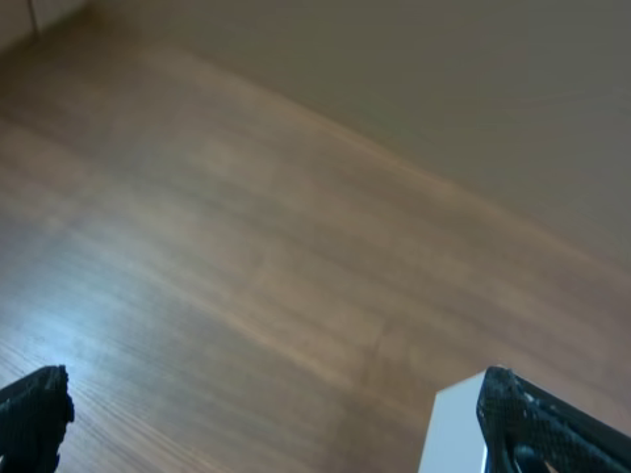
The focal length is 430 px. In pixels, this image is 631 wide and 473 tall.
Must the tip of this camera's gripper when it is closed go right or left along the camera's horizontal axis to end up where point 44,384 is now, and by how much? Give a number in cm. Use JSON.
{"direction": "left", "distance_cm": 4.6}

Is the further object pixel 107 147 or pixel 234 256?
pixel 107 147

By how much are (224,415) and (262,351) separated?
7.4 cm

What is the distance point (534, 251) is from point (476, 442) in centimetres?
36.5

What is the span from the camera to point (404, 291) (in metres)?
0.54

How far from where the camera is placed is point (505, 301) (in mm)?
579

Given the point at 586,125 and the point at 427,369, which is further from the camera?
the point at 586,125

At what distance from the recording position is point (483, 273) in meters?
0.59

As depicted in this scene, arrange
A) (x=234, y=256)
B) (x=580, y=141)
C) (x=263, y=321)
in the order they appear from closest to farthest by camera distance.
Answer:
(x=263, y=321)
(x=234, y=256)
(x=580, y=141)

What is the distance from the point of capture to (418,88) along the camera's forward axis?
0.59 m

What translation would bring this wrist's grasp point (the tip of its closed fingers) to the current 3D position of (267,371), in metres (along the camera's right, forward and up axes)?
(-0.040, 0.338, -0.104)

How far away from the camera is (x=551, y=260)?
2.131ft

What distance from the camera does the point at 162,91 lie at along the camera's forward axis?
61.3 cm

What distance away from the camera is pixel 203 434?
38.2 cm

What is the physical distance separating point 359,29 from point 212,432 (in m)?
0.51

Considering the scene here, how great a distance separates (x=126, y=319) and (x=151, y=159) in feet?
0.73

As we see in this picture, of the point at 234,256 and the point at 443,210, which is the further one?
the point at 443,210

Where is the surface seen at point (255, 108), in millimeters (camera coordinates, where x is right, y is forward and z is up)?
(-93, 650, 197)

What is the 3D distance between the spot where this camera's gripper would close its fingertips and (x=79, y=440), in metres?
0.35

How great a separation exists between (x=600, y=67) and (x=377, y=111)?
26.5cm

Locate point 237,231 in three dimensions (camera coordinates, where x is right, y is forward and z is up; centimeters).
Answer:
(-9.6, 51.5, 0.5)

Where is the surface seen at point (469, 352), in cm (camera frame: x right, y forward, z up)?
(18.1, 51.8, -13.7)

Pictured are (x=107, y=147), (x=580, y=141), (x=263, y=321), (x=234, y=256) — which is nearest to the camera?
(x=263, y=321)

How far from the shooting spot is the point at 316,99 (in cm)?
66.2

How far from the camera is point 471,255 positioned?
0.61 m

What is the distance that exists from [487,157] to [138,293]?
0.51 m

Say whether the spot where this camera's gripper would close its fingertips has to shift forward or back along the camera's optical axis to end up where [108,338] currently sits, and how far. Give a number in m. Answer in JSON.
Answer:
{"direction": "forward", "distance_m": 0.306}
